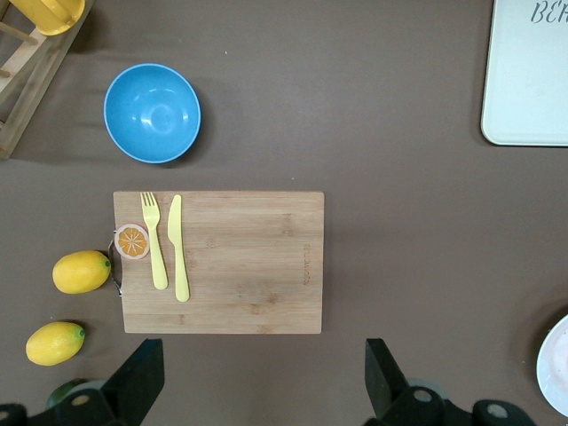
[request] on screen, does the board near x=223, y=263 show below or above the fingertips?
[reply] above
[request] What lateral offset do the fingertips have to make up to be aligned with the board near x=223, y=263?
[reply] left 9.2 cm
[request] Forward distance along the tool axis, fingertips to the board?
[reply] 38.5 cm
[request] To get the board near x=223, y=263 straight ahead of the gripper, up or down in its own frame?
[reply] down
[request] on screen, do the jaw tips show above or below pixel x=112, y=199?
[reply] below
